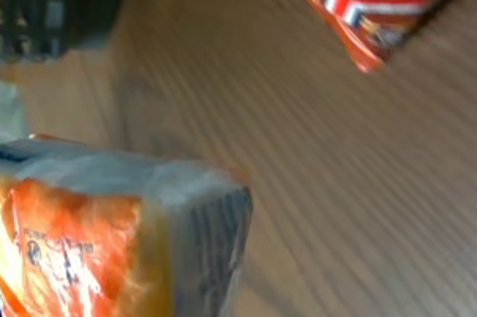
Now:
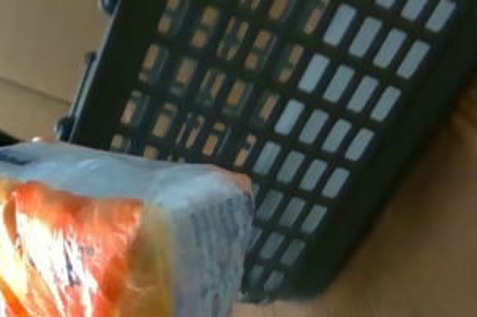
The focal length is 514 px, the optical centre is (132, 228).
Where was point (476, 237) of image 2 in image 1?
out of view
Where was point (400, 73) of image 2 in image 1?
out of view
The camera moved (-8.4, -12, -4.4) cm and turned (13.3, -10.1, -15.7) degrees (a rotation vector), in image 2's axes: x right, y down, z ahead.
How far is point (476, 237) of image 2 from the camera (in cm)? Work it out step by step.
Same point in image 1: out of view, so can't triangulate
Depth: about 33.6 cm
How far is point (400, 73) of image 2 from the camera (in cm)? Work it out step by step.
Same point in image 1: out of view, so can't triangulate
Depth: about 38.1 cm
